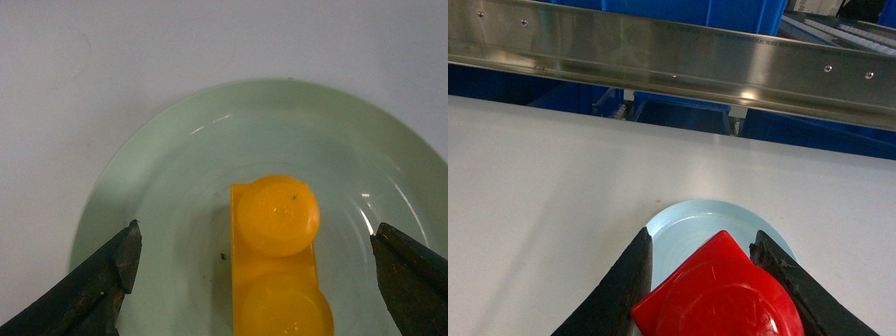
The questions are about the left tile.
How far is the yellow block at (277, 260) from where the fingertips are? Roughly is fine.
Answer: 1 cm
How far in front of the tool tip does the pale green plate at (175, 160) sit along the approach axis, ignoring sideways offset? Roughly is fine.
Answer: 6 cm
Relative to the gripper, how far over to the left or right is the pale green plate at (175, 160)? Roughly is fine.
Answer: 4 cm left
